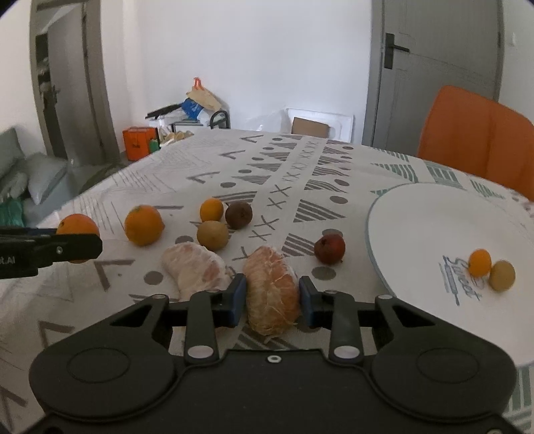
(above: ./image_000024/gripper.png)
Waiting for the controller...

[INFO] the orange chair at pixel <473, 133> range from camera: 48 cm
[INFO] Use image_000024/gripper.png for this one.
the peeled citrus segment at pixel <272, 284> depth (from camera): 13 cm
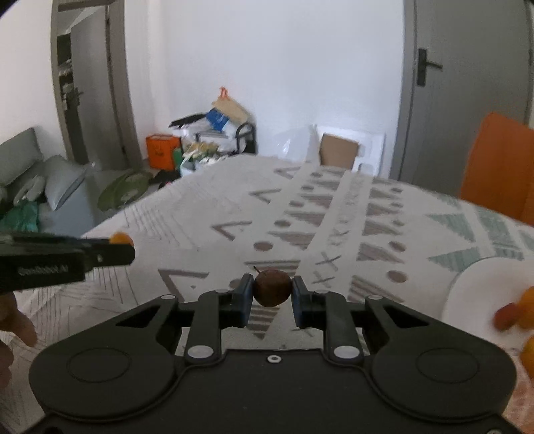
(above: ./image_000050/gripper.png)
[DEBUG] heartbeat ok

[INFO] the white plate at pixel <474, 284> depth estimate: 15 cm
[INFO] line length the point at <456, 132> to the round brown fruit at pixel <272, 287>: 158 cm
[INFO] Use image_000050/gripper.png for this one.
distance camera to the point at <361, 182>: 37 cm
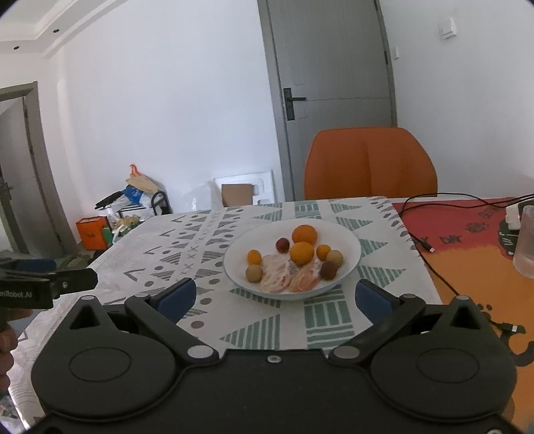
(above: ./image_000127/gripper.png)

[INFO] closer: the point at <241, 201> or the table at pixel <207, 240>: the table at pixel <207, 240>
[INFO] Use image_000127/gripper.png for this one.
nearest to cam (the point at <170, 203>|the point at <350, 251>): the point at <350, 251>
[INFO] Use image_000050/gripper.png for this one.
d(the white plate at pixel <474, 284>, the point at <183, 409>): 21 cm
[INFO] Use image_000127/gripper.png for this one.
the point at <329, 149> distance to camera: 82 cm
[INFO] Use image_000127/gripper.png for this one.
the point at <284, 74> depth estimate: 154 cm
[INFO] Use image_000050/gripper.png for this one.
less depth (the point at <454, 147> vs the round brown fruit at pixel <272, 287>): the round brown fruit at pixel <272, 287>
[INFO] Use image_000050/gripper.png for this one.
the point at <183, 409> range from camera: 4 cm
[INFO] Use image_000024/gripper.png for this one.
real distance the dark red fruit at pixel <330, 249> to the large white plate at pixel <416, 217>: 10 cm
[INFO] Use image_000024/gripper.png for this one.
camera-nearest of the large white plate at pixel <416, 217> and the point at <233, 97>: the large white plate at pixel <416, 217>
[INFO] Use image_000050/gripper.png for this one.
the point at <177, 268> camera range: 22 cm
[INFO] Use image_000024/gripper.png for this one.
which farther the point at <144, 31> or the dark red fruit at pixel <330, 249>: the point at <144, 31>
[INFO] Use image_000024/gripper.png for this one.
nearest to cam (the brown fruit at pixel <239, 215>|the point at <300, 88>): the brown fruit at pixel <239, 215>
